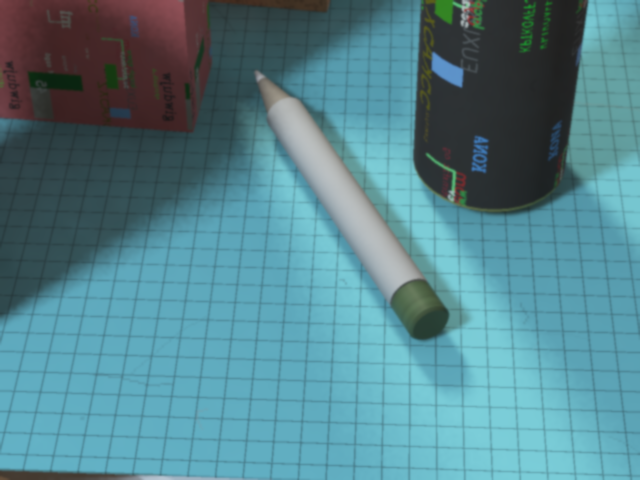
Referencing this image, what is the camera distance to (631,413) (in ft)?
1.58

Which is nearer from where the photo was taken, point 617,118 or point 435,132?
point 435,132

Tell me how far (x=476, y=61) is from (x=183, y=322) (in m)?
0.12

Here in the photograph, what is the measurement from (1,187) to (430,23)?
0.532ft

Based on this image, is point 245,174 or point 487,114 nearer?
point 487,114

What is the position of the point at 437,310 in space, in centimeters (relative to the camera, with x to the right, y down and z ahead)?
(3.6, 2.2, 49.6)

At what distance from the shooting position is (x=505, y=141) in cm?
51.9

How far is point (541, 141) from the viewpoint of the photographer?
0.52 m

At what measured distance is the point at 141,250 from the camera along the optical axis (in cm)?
53.3

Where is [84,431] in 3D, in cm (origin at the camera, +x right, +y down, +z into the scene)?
(-7.0, 5.7, 47.8)

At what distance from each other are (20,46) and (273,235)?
4.41 inches

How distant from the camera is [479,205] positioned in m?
0.54

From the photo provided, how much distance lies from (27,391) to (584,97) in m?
0.23

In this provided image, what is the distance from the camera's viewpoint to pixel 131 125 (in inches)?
22.70

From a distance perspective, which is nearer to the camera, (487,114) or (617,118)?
(487,114)

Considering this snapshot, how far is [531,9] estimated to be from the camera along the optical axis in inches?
19.01

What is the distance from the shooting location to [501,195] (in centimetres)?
53.6
